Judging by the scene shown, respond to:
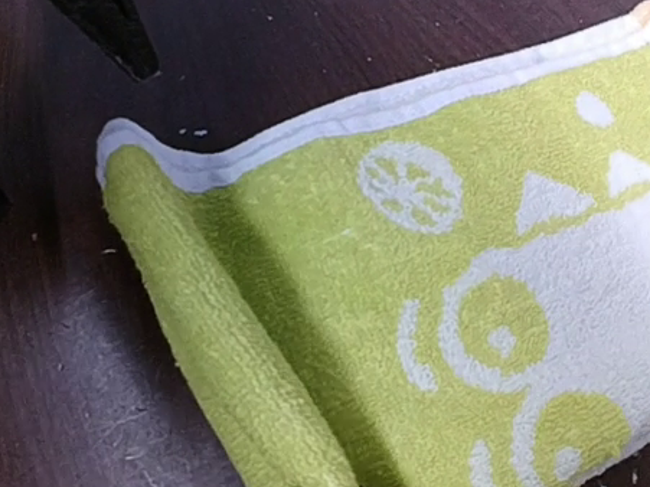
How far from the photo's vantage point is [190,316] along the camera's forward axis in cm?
10.0

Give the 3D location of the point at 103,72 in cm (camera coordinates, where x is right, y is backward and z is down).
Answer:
(-9.5, -18.6, -7.3)

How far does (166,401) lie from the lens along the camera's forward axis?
0.12 meters

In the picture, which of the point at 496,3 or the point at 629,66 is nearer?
the point at 629,66

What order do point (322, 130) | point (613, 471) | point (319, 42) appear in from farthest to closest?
point (319, 42) > point (322, 130) > point (613, 471)

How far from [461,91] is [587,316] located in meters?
0.08

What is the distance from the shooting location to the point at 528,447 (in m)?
0.10

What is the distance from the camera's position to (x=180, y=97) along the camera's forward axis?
0.17 meters

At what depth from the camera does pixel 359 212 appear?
13.3 cm

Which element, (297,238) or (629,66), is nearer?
(297,238)

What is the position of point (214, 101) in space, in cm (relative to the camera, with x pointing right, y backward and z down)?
(-4.1, -17.2, -5.2)

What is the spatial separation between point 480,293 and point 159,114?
0.13 metres

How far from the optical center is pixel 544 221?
0.13 meters

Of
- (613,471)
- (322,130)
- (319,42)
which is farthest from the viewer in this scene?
(319,42)

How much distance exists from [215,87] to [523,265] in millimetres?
126

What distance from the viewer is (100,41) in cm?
10.2

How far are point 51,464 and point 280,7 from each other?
0.635ft

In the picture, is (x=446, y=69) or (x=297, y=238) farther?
(x=446, y=69)

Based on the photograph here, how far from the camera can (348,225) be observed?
13.1 centimetres

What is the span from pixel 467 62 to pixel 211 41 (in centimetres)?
10.4

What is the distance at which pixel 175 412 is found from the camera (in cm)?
12.2

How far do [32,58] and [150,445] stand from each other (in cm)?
19.1

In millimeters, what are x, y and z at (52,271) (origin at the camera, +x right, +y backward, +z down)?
(-90, -144, 9)
